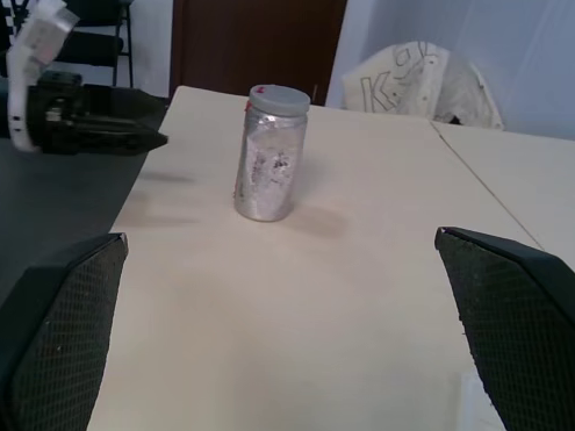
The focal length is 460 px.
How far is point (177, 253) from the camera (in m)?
0.350
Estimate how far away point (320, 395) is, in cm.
25.9
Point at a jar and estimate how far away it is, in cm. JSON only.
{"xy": [270, 152], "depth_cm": 38.1}
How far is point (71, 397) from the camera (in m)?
0.071
